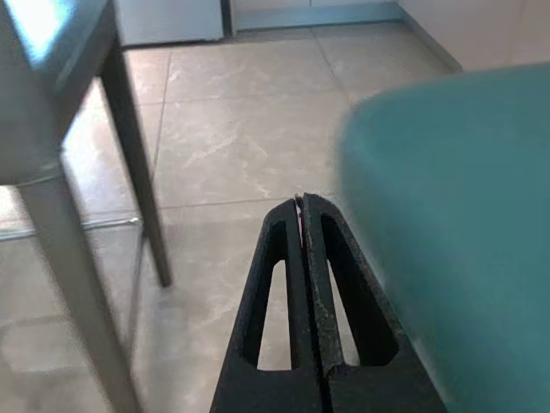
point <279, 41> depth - 2.16 m
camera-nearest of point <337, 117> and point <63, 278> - point <63, 278>
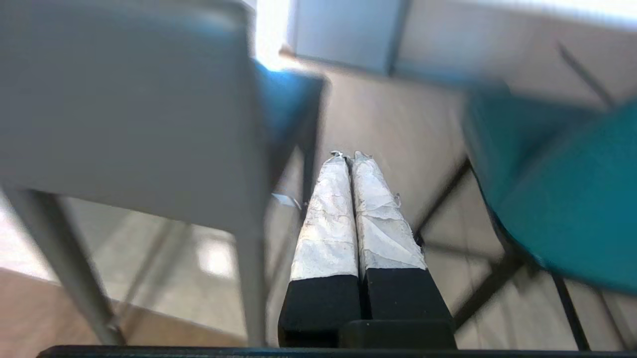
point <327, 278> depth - 0.08 m
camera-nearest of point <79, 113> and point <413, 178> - point <79, 113>
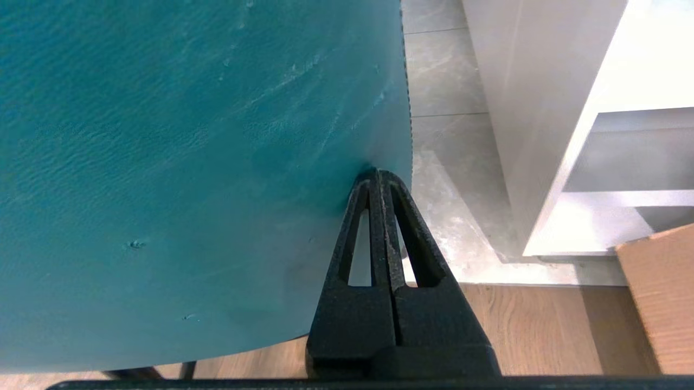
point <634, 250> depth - 0.60 m
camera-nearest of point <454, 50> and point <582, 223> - point <582, 223>
